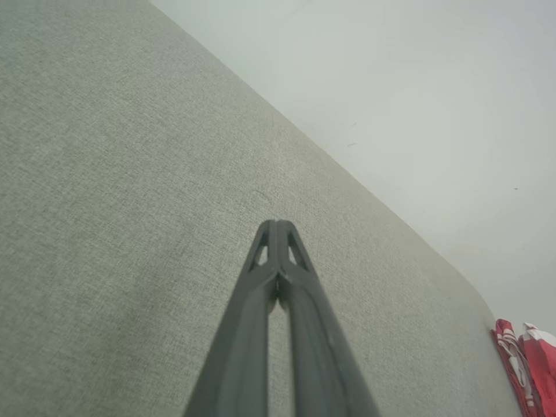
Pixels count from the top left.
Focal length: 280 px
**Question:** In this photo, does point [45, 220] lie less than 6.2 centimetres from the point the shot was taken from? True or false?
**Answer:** false

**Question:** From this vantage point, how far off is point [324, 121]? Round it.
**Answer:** 64 centimetres

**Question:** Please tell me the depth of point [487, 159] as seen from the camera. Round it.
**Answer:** 66 centimetres

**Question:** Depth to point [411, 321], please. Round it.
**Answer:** 31 centimetres

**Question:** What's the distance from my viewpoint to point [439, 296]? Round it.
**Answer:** 41 centimetres

